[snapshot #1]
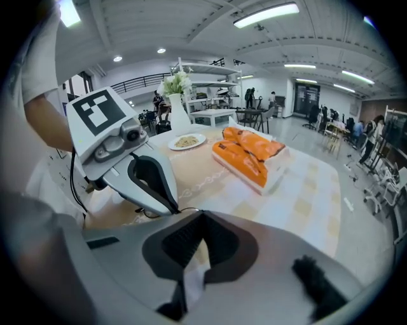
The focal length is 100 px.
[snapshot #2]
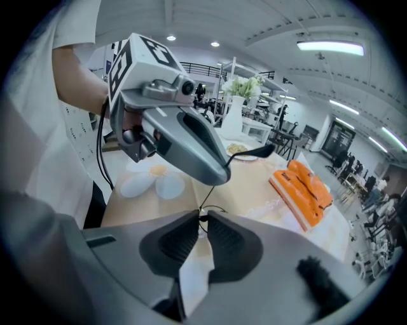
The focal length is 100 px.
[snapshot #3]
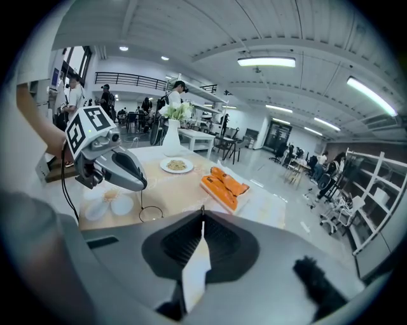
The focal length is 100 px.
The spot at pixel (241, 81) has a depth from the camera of 2.800 metres.
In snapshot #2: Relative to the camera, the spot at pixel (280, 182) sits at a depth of 0.197 metres.
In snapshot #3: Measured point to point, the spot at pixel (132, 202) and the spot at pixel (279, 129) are 6.904 metres apart.
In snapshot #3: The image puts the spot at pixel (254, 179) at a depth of 2.241 metres.
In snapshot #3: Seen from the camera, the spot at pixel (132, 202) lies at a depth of 0.211 metres.
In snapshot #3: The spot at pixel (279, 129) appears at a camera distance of 4.768 metres.
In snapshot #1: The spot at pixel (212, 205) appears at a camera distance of 0.146 metres.
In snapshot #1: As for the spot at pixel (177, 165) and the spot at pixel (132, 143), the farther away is the spot at pixel (177, 165).
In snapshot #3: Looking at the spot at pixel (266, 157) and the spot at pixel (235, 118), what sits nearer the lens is the spot at pixel (266, 157).
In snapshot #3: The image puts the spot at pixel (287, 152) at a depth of 3.903 metres.
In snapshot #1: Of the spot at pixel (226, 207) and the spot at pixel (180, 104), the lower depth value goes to the spot at pixel (226, 207).
